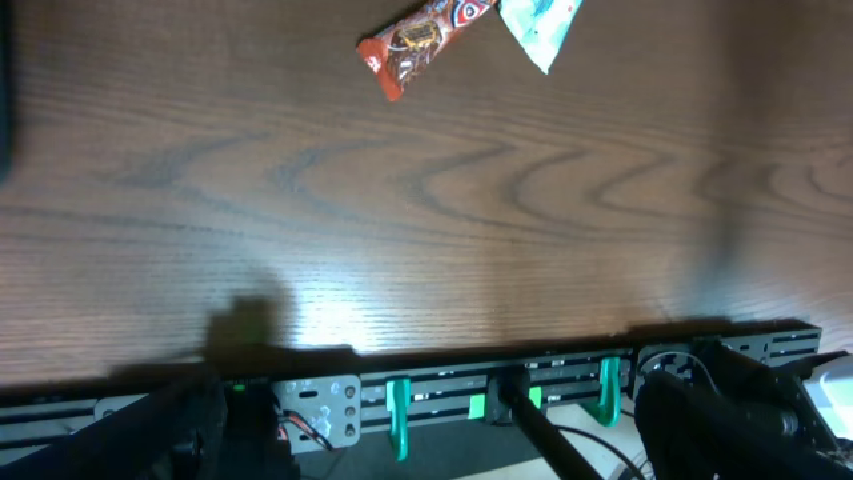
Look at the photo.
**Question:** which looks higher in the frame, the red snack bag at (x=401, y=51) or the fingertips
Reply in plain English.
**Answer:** The red snack bag at (x=401, y=51) is higher in the frame.

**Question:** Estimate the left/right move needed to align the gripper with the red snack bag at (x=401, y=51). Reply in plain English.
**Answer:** Approximately 2 cm to the left.

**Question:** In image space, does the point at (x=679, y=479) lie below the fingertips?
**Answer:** Yes.

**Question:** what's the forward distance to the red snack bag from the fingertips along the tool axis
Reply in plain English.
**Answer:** About 31 cm, forward only.

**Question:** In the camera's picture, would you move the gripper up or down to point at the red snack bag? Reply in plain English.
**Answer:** Should be up.

